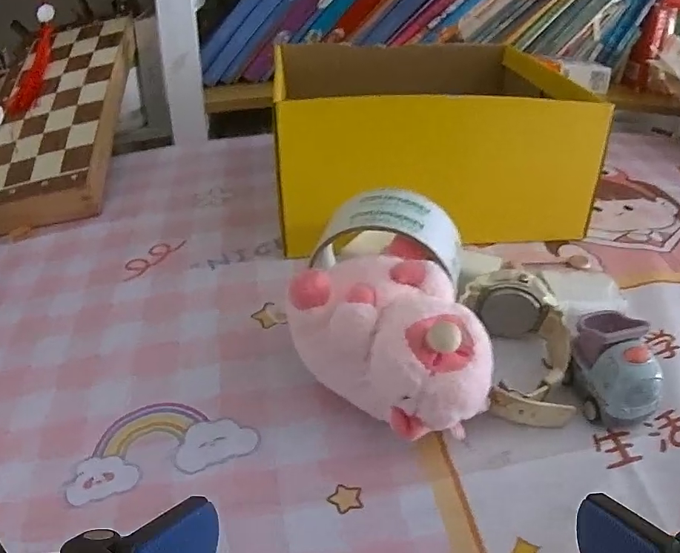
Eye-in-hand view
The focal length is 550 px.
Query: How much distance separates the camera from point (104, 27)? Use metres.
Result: approximately 0.571 metres
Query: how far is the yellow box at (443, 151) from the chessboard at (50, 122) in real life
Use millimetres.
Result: approximately 389 millimetres
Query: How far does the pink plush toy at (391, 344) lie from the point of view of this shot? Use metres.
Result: approximately 0.234 metres
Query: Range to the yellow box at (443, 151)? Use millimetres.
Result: approximately 367 millimetres
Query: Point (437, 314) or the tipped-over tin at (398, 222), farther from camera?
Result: the tipped-over tin at (398, 222)
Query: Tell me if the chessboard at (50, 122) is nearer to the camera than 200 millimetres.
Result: no
